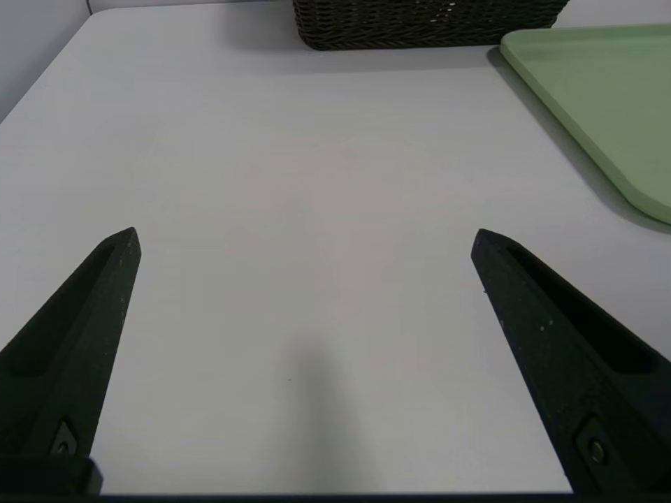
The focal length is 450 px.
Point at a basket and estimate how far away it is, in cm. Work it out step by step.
Location: (340, 23)
Edge pixels: (298, 25), (551, 25)
Apparent size = 551 - 298 = 253 px
True size ~ 24.0 cm
Depth = focal length * true size / apparent size = 450 * 24.0 / 253 = 42.7 cm
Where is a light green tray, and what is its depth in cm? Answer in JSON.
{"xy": [622, 79], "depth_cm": 36.3}
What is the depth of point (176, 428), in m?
0.18
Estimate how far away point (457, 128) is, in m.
0.33
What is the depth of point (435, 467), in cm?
16.5
